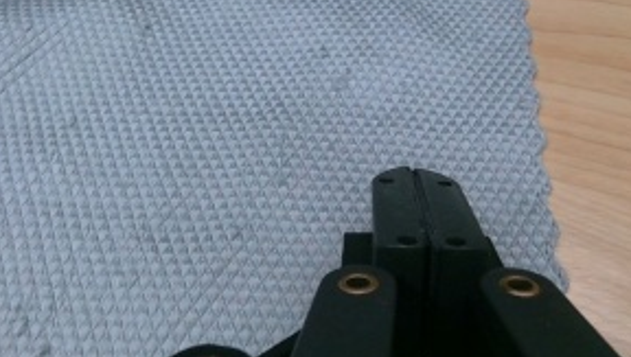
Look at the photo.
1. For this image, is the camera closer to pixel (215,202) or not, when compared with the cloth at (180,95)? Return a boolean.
True
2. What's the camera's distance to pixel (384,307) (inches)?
Roughly 2.5 inches.
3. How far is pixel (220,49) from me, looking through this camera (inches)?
About 6.7 inches from the camera.
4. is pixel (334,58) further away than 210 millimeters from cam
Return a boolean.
False
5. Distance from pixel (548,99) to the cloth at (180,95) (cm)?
Best guess: 11.9 centimeters.
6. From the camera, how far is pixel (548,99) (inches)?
Estimated at 5.7 inches.
